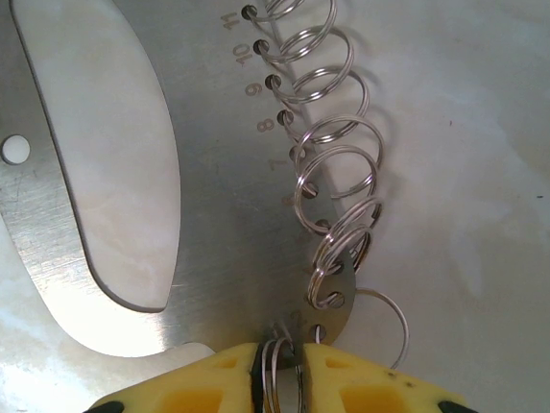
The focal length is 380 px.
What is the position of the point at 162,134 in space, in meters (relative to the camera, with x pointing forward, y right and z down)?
(0.102, -0.030, -0.019)

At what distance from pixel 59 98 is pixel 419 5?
0.334ft

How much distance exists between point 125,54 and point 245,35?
33 mm

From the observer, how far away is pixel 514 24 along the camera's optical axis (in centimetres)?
10.5

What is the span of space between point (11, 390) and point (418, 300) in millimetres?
108

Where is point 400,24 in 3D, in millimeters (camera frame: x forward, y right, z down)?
(105, 35, -50)

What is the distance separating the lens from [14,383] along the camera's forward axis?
95 mm

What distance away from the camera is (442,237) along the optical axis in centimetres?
9.9

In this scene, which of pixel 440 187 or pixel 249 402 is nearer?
pixel 249 402

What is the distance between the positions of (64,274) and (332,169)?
0.075 metres

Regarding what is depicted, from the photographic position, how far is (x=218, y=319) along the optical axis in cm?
9.6

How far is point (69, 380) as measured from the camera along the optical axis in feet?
0.313

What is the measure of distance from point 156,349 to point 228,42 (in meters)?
0.083

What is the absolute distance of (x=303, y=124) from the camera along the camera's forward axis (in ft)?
0.335

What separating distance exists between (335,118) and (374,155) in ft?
0.047

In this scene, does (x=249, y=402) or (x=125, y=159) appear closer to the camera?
(x=249, y=402)

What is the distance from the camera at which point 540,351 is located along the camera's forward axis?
3.79 inches

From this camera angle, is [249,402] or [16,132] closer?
[249,402]

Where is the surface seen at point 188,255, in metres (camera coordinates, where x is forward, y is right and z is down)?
(0.098, -0.022, 0.013)

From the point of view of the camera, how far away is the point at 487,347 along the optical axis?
0.317 ft

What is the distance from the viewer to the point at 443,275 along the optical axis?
0.322ft
